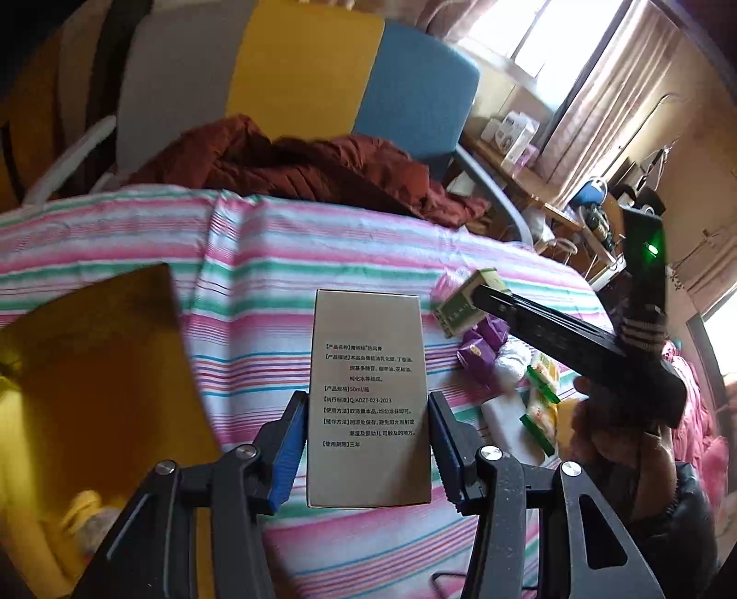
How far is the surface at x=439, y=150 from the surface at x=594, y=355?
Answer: 0.937 meters.
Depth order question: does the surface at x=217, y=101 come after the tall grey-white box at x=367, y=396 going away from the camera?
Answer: Yep.
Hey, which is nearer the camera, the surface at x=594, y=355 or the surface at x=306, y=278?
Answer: The surface at x=594, y=355.
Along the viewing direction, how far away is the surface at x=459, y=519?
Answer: 0.202 meters.
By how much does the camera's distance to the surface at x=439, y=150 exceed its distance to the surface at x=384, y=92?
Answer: 0.186 meters.
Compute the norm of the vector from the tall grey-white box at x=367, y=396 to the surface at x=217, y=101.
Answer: 0.861 meters.
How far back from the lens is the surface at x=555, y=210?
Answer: 0.850 meters.
